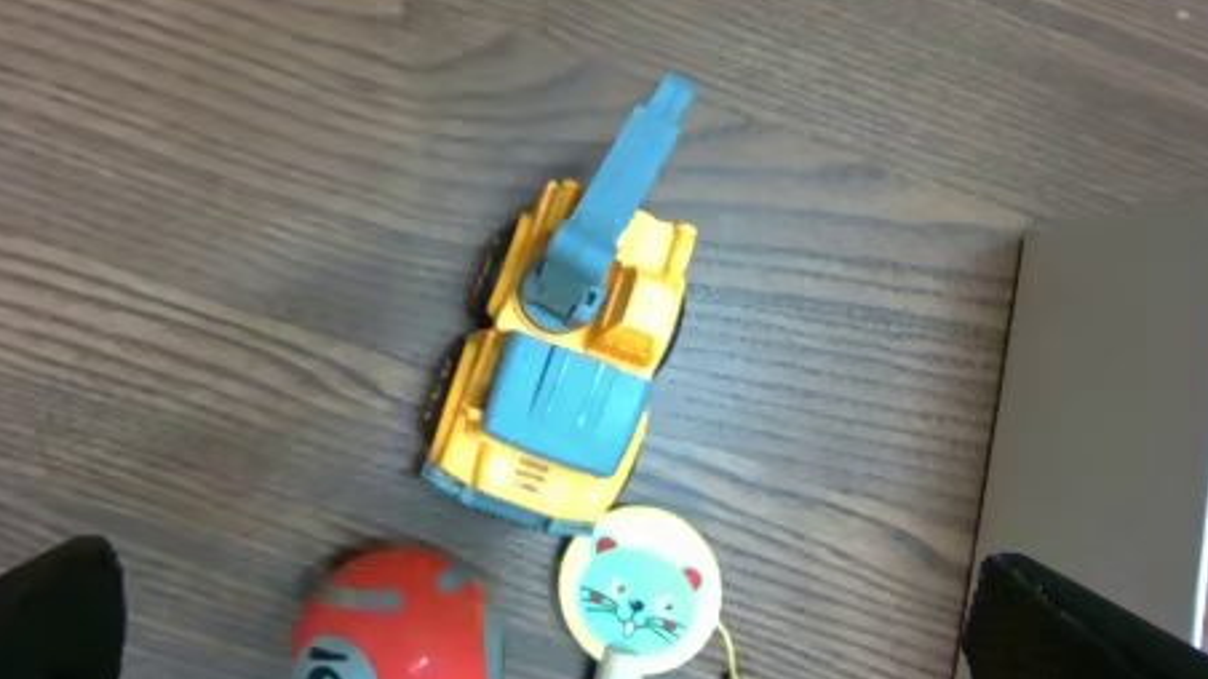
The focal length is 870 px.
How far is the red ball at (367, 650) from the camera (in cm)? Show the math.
Real size ≈ 5.5 cm
Endpoints: (292, 650), (501, 650)
Size in the image = 501 - 292 = 209 px
Distance from the camera = focal length · real size / size in the image = 870 · 5.5 / 209 = 22.9 cm
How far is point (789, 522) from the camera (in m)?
0.297
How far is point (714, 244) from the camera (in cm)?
31.0
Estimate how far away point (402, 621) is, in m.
0.223
